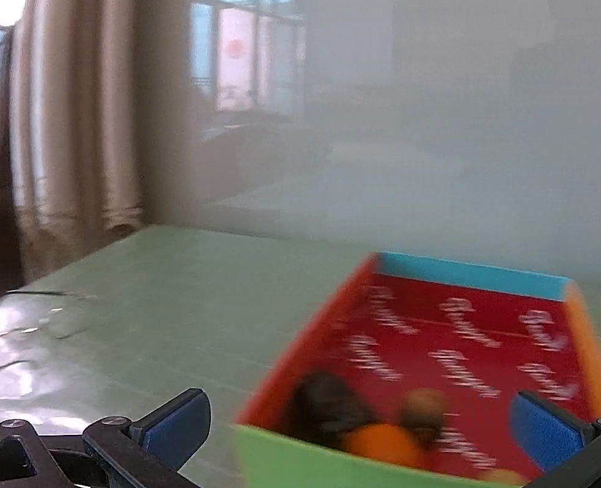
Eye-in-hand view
Report the depth value at pixel (406, 352).
Answer: Roughly 0.333 m.
What distance is pixel (428, 116) from the camera at?
Answer: Approximately 0.520 m.
Please report the distance between the lens and pixel (580, 313).
Answer: Pixel (580, 313) sits about 0.271 m away.
